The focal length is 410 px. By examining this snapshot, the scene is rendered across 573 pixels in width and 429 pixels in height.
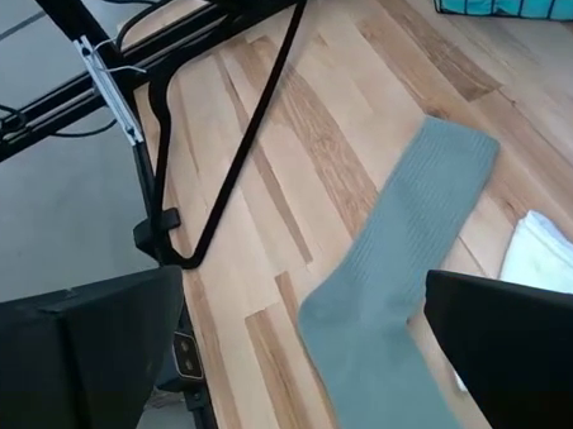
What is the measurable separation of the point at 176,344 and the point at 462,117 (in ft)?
1.220

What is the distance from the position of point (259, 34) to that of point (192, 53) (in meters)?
0.105

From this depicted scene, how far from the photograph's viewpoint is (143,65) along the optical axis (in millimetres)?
626

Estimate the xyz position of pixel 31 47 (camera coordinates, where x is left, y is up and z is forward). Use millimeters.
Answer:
(1691, 1108, 2631)

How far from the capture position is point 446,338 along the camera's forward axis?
9.5 centimetres

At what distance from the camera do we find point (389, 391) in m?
0.342

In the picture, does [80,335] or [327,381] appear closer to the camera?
[80,335]

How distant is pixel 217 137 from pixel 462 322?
47.9cm

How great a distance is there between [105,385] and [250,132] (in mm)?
459

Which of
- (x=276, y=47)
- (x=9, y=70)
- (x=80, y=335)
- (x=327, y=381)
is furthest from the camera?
(x=9, y=70)

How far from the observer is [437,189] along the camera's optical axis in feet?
1.370

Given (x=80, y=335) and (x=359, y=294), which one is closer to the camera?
(x=80, y=335)

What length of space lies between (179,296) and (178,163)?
1.466 ft

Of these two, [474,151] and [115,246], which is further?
[115,246]

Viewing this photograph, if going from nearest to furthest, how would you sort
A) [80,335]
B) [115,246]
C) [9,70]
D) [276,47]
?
[80,335]
[276,47]
[115,246]
[9,70]

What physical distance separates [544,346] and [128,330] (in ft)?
0.236

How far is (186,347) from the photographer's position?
0.383 metres

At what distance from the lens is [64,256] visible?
1690 mm

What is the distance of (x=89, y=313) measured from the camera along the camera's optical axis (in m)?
0.068

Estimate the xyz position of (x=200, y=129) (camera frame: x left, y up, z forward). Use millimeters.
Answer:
(115, 113, 546)

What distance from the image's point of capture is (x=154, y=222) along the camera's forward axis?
1.563 ft

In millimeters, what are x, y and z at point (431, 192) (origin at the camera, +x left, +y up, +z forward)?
(-144, 21, 418)

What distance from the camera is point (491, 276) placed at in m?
0.369
